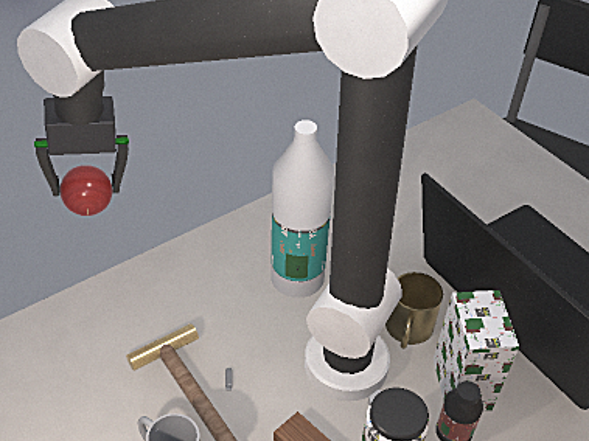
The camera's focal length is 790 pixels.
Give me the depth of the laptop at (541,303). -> 106.7 centimeters
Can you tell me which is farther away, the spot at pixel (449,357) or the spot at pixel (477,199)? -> The spot at pixel (477,199)
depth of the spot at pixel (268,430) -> 109.8 centimeters
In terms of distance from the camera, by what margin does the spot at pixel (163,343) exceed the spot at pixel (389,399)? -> 16.1 centimeters
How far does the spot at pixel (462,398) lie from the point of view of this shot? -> 102.7 centimeters
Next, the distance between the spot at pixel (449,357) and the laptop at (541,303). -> 14.3 centimeters
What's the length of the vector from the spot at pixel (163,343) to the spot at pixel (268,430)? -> 20.6 centimeters
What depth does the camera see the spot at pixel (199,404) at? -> 109.6 centimeters
